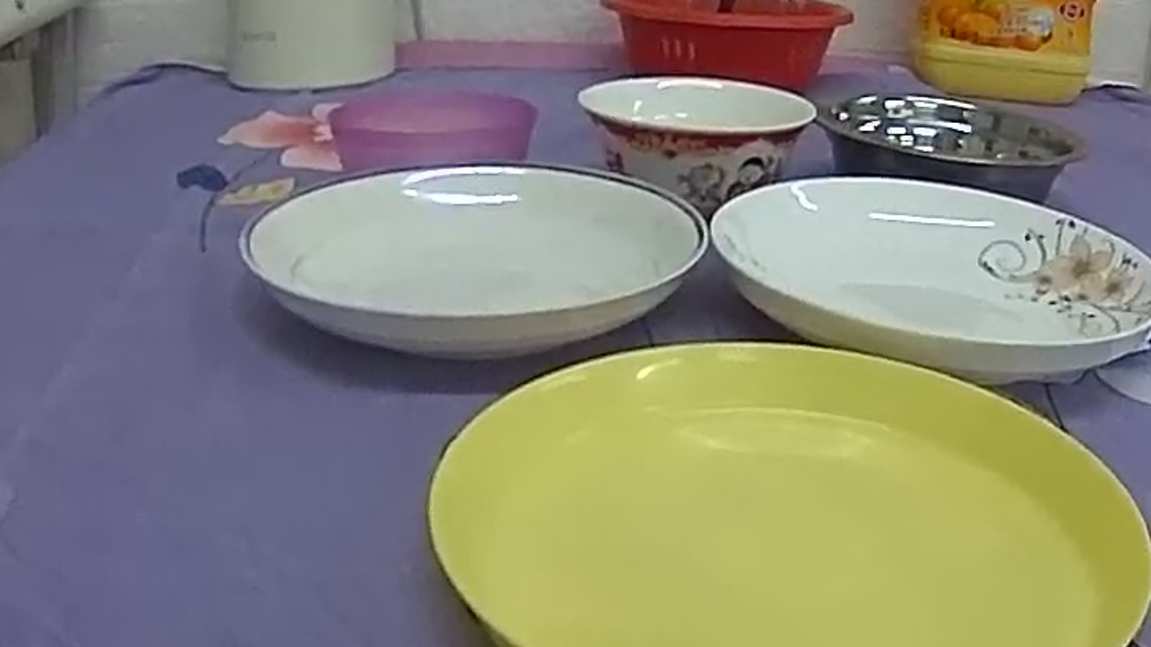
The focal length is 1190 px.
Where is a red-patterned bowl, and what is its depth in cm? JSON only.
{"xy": [696, 136], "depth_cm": 50.7}
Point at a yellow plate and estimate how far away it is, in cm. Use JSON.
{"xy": [787, 550], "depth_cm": 30.3}
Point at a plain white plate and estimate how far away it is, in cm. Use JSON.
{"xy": [472, 255], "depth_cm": 47.0}
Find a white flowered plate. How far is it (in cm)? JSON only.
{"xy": [941, 273], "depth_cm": 48.8}
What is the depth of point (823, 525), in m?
0.316
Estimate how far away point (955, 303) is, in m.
0.464
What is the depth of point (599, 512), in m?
0.314
